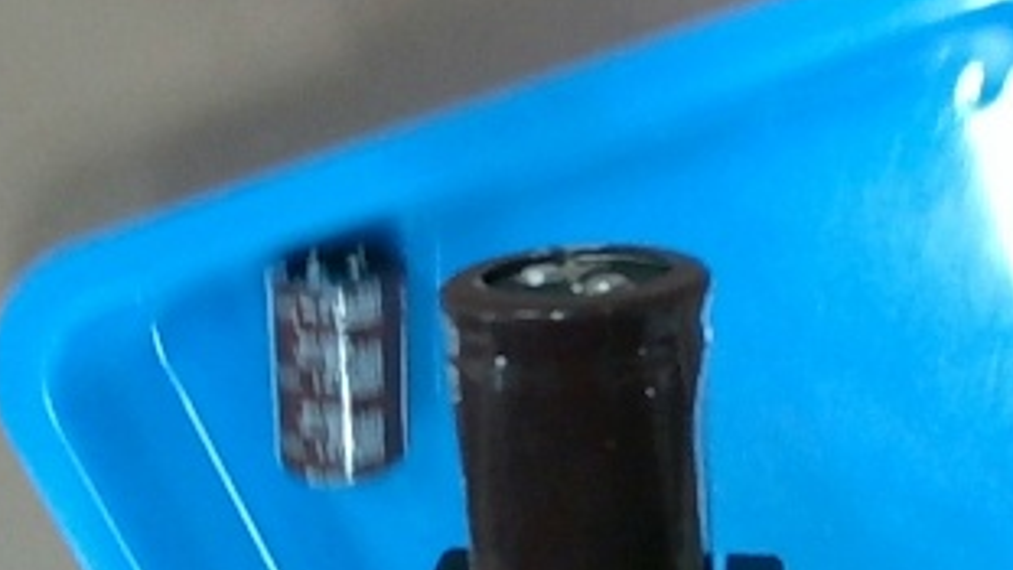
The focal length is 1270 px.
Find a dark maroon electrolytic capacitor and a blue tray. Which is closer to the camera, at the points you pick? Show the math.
Dark maroon electrolytic capacitor: at (581, 343), depth ≈ 12.7 cm
Blue tray: at (998, 421), depth ≈ 29.2 cm
Compare the depths: 12.7 < 29.2
Answer: dark maroon electrolytic capacitor
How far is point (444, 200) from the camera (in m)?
0.278
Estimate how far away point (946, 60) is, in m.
0.266
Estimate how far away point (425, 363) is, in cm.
29.5
